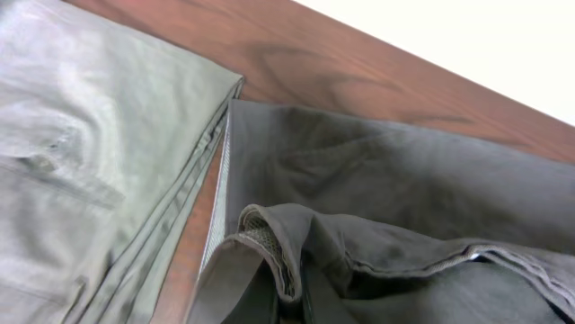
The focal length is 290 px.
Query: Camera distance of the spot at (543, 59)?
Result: The depth is 13.5 inches.
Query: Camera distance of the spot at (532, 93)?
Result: Depth: 15.4 inches.
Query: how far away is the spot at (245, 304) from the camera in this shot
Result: About 2.4 inches from the camera.
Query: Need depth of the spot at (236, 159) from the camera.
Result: It's about 10.7 inches away.
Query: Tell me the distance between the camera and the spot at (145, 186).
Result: Roughly 9.1 inches.
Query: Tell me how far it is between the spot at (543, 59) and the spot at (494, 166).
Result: 5.4 inches
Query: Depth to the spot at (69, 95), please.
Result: About 9.3 inches.
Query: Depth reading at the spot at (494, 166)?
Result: The depth is 13.9 inches.
